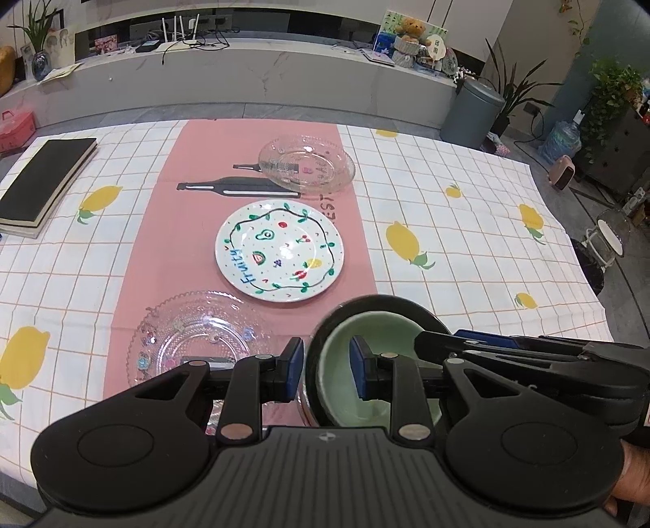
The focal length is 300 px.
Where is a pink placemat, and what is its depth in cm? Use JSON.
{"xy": [172, 255], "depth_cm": 32.6}
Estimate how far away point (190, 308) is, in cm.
28.8
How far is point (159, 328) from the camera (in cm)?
27.0
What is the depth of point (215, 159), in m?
0.44
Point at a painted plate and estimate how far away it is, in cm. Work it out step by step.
Location: (276, 250)
Edges: (215, 251), (343, 251)
Apparent size = 343 − 215 = 128 px
Actual size ≈ 15.0 cm
Depth = focal length × actual size / apparent size = 300 × 15.0 / 128 = 35.2 cm
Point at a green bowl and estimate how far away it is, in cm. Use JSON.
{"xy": [389, 323], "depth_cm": 22.4}
